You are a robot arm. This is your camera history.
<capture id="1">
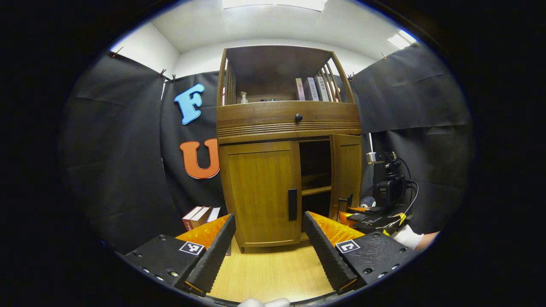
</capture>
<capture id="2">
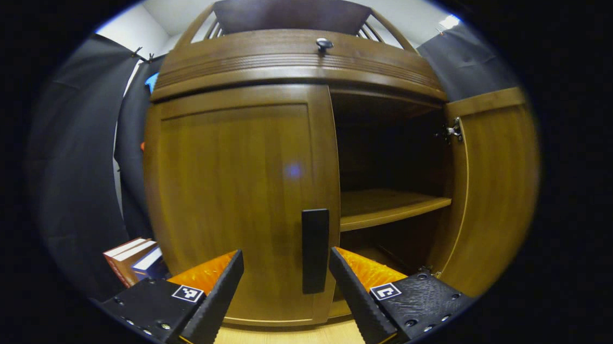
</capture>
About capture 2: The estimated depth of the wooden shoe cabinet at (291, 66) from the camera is 19.4 cm.
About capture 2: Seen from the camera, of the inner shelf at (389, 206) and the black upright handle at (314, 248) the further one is the inner shelf.
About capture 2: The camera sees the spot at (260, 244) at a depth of 19.5 cm.
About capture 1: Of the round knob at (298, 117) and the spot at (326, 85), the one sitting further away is the spot at (326, 85).
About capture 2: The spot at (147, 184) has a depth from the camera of 16.3 cm.
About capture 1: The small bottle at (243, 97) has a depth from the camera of 69.6 cm.
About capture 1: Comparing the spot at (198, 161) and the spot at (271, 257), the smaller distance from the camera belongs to the spot at (271, 257).
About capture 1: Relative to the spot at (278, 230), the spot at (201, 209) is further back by 7.5 cm.
